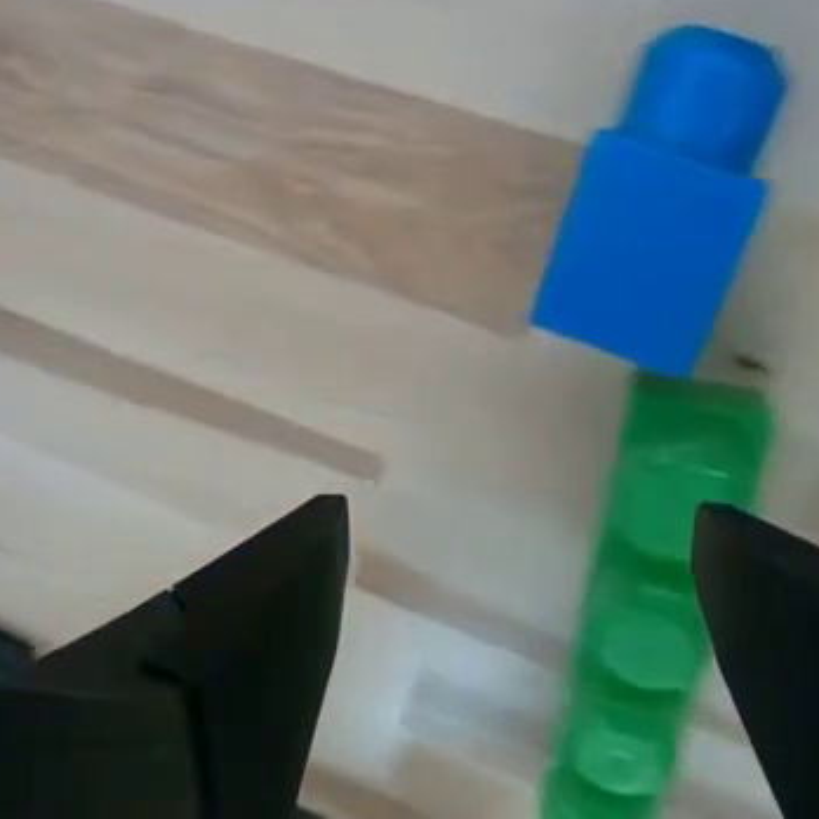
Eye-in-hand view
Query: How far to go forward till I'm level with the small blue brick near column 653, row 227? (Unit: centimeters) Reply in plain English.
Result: Measured along the approach axis, the fingertips are short of the small blue brick near column 653, row 227 by 4.2 cm.
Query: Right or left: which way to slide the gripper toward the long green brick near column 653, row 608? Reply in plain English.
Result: In this image, the long green brick near column 653, row 608 sits on the gripper's right.
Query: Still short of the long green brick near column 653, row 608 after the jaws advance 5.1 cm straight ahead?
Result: no
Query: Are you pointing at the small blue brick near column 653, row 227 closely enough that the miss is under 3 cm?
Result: no
